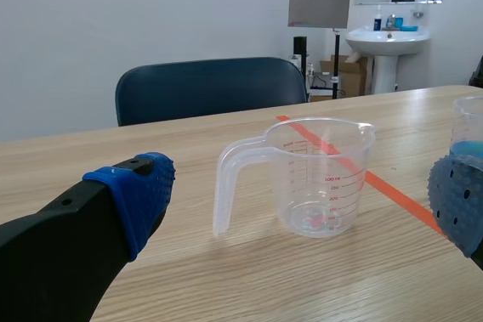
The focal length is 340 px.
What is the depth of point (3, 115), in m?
0.926
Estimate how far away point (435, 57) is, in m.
2.438
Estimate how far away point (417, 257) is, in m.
0.273
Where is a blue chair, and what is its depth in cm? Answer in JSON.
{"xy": [208, 86], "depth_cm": 75.7}
